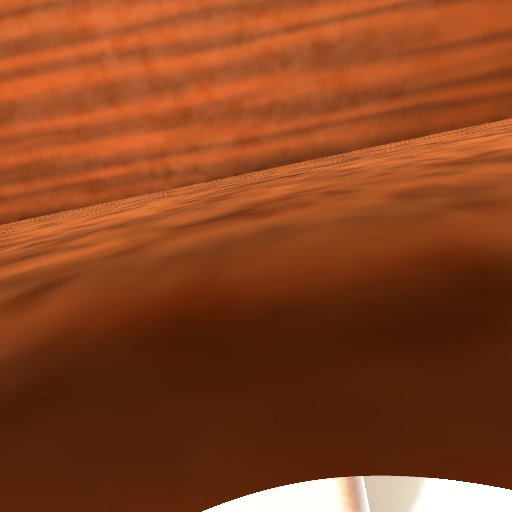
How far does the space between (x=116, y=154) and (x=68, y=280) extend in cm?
63.6

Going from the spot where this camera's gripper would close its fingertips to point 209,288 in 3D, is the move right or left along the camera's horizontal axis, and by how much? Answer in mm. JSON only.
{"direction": "left", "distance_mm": 17}

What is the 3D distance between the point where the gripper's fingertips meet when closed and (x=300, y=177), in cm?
8.7

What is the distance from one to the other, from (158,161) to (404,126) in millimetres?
464

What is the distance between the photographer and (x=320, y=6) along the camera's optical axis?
1.778 ft

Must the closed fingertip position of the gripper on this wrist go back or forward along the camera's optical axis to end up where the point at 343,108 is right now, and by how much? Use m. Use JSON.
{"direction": "forward", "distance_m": 0.427}

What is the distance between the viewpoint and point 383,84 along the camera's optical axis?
571 millimetres

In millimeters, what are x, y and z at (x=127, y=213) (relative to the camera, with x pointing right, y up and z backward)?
(-93, 31, -234)

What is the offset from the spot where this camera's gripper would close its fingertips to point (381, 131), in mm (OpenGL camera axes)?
(220, 219, -435)

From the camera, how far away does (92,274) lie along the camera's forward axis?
0.071 m

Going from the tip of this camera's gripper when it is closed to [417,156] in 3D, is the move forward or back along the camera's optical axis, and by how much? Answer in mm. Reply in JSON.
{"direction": "forward", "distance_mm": 39}

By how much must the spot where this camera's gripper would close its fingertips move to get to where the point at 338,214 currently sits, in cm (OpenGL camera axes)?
(0.9, 0.1, 7.9)

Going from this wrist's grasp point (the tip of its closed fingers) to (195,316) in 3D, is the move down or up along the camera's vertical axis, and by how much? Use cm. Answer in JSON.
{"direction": "down", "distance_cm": 1.7}

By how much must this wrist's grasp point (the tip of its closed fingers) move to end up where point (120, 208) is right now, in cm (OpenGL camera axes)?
(-14.7, 3.9, -16.7)

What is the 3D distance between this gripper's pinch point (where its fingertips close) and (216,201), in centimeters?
4.6

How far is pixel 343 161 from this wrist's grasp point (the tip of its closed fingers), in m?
0.199

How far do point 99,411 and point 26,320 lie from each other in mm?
34

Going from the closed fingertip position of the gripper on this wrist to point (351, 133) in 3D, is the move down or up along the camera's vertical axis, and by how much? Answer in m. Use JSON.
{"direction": "up", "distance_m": 0.217}

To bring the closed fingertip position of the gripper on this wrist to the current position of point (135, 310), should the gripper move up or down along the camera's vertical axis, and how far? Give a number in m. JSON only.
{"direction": "down", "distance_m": 0.017}

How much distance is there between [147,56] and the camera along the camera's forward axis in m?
0.576
